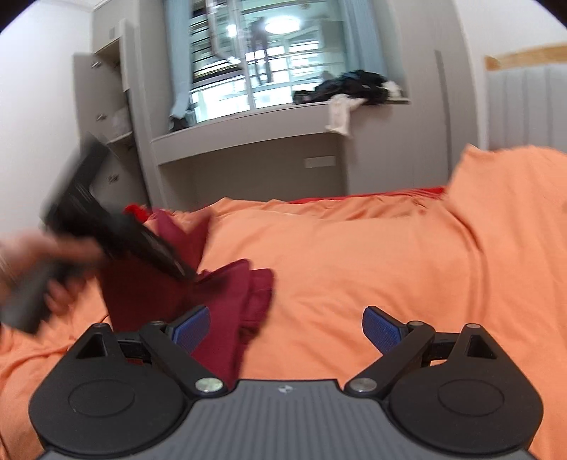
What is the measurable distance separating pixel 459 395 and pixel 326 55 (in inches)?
119.88

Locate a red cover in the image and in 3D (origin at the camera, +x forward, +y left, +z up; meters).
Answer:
(390,194), at (1.147, -0.487, 0.244)

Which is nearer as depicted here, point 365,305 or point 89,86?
point 365,305

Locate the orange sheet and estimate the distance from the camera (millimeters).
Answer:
(390, 269), 344 millimeters

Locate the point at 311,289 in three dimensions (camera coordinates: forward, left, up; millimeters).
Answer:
(365, -36, -61)

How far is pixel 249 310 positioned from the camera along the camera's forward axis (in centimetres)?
32.3

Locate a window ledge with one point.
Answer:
(248, 134)

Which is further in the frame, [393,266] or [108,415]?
[393,266]

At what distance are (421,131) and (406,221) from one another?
4.608ft

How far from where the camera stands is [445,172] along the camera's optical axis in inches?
62.19

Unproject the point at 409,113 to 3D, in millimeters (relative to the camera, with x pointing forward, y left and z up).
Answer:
(1444, -816, 884)

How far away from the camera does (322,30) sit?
6.818ft

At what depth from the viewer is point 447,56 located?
3.933ft

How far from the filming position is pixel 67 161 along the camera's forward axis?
1.411m

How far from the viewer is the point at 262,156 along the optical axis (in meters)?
2.206

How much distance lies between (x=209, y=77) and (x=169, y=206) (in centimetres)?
133.1

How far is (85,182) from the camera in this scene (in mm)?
177

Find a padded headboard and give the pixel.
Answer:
(525, 106)

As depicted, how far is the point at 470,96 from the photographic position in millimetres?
1290

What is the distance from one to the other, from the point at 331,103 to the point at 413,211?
0.931 metres

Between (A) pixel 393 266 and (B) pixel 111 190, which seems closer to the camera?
(A) pixel 393 266
